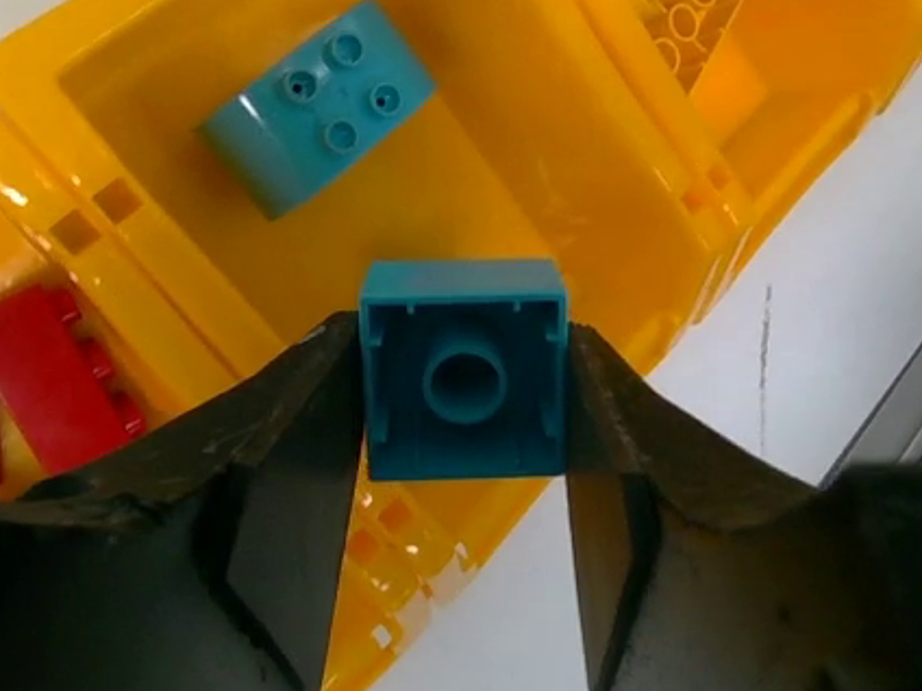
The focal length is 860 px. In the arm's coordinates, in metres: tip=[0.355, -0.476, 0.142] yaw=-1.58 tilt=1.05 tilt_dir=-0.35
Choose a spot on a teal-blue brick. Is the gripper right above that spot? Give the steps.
Teal-blue brick: pixel (462, 394)
Where the gripper would land: (458, 339)
Gap right in the image ~ -0.005 m
Gap up in the image ~ -0.008 m
Image right, in the arm's axes = (cos(yaw), sin(yaw)) = (cos(-1.58), sin(-1.58)) = (-0.009, -1.000)
Image up, in the arm's axes = (-sin(yaw), cos(yaw)) = (1.000, -0.009)
Move = gap right * image right + gap up * image up = -0.005 * (-0.009, -1.000) + (-0.008) * (1.000, -0.009) = (-0.008, 0.005) m
Target = tip + move = (0.355, -0.476) + (-0.008, 0.005) = (0.347, -0.471) m
Distance to move = sqrt((-0.008)**2 + 0.005**2) = 0.009 m
Lined up (within 0.02 m)? 0.009 < 0.02, so yes
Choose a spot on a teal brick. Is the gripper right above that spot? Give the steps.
Teal brick: pixel (316, 107)
Where the gripper would land: (458, 339)
Gap right in the image ~ -0.003 m
Gap up in the image ~ 0.056 m
Image right, in the arm's axes = (cos(yaw), sin(yaw)) = (cos(-1.58), sin(-1.58)) = (-0.009, -1.000)
Image up, in the arm's axes = (-sin(yaw), cos(yaw)) = (1.000, -0.009)
Move = gap right * image right + gap up * image up = -0.003 * (-0.009, -1.000) + 0.056 * (1.000, -0.009) = (0.056, 0.002) m
Target = tip + move = (0.355, -0.476) + (0.056, 0.002) = (0.411, -0.474) m
Distance to move = sqrt(0.056**2 + 0.002**2) = 0.056 m
Lined up (within 0.02 m)? 0.056 >= 0.02, so no
